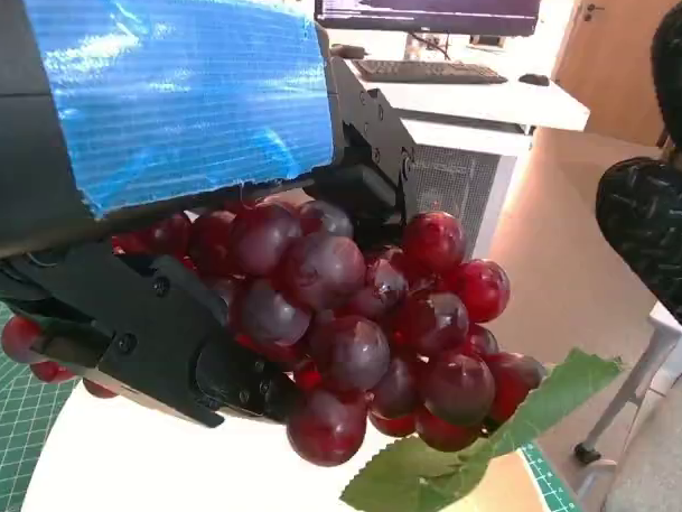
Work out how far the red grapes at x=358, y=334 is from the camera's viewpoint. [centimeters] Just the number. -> 9.7
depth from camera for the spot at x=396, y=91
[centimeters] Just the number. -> 115.1
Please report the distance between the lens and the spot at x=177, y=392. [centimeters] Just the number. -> 8.7
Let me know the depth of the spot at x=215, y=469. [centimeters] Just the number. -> 25.8
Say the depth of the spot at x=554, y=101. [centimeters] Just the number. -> 120.6
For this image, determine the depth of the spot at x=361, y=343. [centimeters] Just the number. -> 9.6
